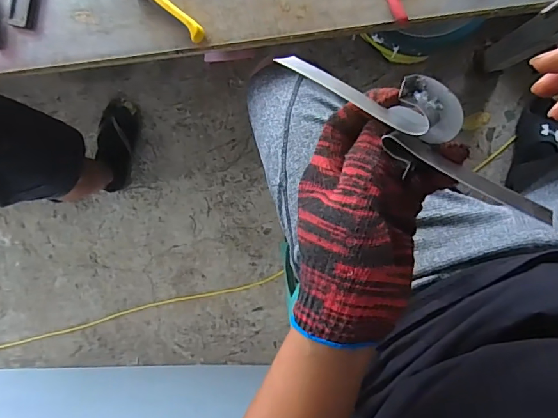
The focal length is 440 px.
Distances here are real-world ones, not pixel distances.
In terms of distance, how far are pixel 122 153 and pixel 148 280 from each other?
15.30 inches

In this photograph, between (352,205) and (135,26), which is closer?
(352,205)

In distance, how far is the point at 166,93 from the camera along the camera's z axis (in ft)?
4.202

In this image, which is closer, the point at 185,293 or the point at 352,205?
the point at 352,205

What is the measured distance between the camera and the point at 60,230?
1383 mm

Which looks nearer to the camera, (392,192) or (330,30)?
(392,192)

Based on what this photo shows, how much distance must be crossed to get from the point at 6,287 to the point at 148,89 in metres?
0.785

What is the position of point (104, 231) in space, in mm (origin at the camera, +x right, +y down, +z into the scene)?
(-531, 66, 1362)

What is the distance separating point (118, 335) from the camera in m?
1.400

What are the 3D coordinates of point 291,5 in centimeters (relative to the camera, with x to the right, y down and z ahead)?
(1.4, -22.7, 47.4)

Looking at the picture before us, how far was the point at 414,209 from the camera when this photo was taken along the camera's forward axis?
0.300 metres

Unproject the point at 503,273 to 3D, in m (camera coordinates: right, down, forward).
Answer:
(0.214, 0.060, 0.423)

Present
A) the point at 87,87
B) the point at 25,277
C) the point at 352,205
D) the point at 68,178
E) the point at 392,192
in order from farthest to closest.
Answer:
the point at 25,277
the point at 87,87
the point at 68,178
the point at 392,192
the point at 352,205

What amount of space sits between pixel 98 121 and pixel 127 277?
1.587 feet

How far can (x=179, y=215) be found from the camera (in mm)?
1317

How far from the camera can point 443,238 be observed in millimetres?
455

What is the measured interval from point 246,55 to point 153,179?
1.493 feet

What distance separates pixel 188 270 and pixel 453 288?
3.334 feet

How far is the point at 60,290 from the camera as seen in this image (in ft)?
4.630

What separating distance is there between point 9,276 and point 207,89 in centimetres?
87.5

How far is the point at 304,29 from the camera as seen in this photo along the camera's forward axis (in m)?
0.478

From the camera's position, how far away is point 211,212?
51.32 inches

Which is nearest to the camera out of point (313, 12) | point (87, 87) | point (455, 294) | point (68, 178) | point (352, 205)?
point (352, 205)
